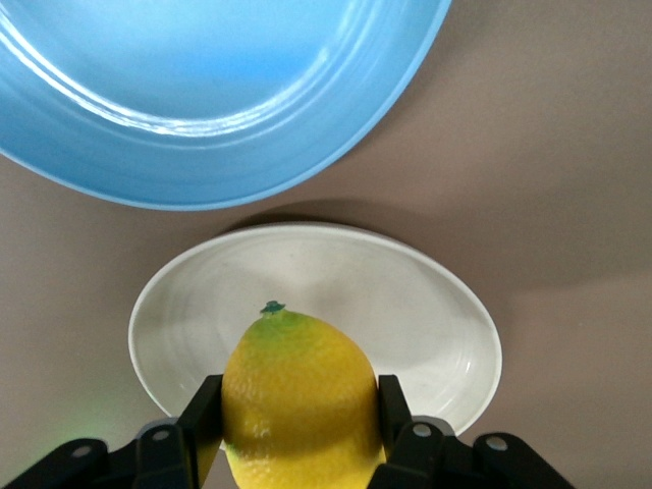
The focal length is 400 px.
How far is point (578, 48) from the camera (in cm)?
13.6
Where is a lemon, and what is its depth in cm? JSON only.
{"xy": [297, 398], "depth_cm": 12.1}
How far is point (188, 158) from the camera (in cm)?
14.8
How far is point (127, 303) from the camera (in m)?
0.210
